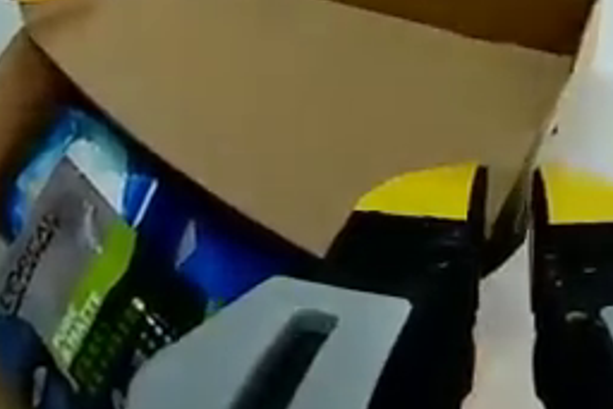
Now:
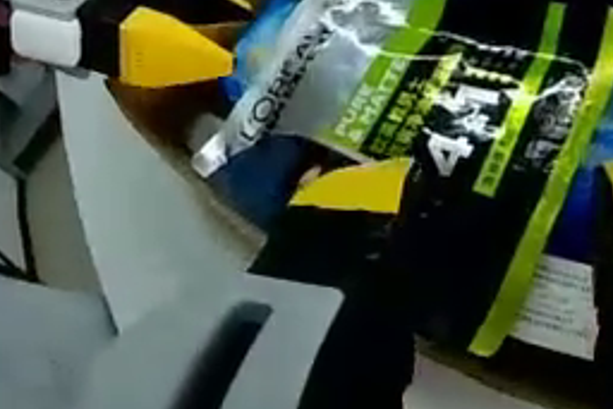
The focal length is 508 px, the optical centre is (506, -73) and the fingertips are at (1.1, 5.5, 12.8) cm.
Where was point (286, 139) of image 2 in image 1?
[27, 328]
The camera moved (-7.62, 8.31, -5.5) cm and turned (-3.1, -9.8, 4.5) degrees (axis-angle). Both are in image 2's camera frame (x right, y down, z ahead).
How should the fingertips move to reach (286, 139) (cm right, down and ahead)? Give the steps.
Match in image 1: (27, 328)
Lens distortion: too large to triangulate
Depth by eye ~ 17.5 cm
Right of the camera ~ -8.7 cm
Down from the camera ~ 8.4 cm
From the fingertips = (right, down, depth) - fingertips = (-8.7, 8.4, 17.5) - (1.1, 5.5, 12.8) = (-9.8, 2.9, 4.7) cm
Would closing now pinch that exact spot? no
